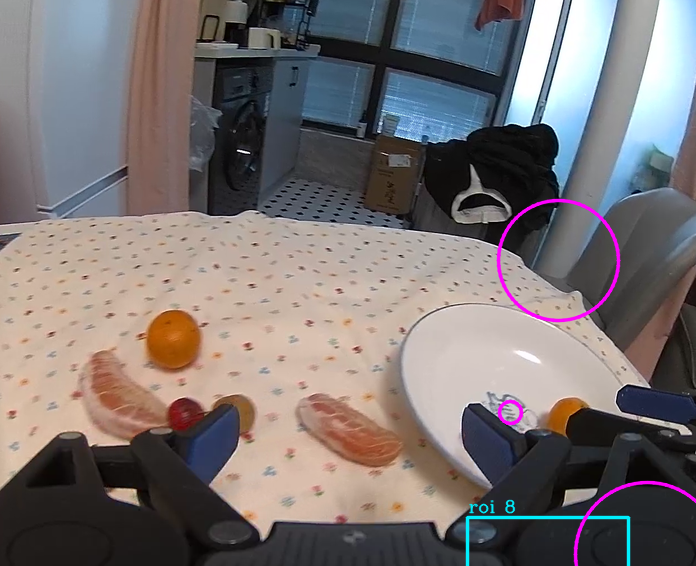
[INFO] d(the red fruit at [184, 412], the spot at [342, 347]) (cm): 14.9
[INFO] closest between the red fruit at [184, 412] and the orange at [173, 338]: red fruit
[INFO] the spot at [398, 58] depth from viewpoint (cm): 245.7
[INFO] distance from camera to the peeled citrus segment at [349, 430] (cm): 24.5
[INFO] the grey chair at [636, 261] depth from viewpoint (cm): 97.2
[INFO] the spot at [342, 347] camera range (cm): 34.4
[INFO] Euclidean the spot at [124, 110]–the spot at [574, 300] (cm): 114.4
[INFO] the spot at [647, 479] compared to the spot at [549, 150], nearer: spot at [647, 479]
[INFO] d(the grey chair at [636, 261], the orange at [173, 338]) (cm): 117.0
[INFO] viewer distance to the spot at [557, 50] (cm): 154.1
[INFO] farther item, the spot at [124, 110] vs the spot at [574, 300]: spot at [124, 110]
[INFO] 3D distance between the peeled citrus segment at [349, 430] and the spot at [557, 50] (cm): 200.4
